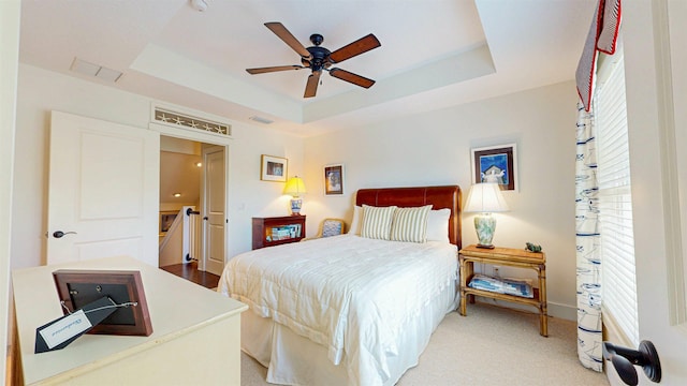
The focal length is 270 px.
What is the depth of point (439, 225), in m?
3.07
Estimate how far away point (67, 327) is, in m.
0.71
